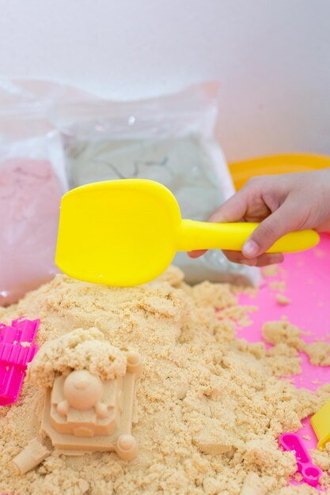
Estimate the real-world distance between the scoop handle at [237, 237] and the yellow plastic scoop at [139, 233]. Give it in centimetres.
7.9 cm
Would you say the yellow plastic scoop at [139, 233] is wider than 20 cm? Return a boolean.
false
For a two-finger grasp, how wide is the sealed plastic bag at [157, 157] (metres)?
0.184 m
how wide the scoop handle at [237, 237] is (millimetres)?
21 mm
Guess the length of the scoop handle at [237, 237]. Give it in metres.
0.112 m
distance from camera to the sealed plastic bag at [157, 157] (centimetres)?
83.2 cm
